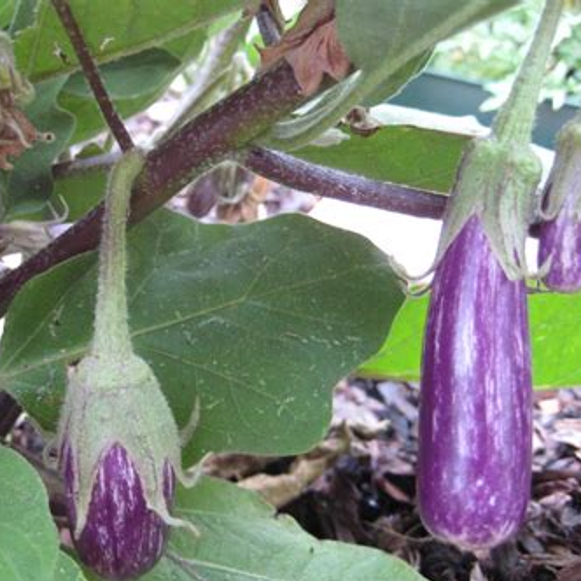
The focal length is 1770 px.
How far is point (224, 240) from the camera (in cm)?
57.9
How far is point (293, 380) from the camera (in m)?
0.56
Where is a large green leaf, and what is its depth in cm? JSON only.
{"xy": [217, 326], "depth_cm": 56.8}
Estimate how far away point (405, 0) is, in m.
0.46
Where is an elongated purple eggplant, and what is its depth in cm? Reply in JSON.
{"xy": [475, 398], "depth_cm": 46.6}
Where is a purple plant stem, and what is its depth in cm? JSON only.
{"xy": [167, 172], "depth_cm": 53.5}
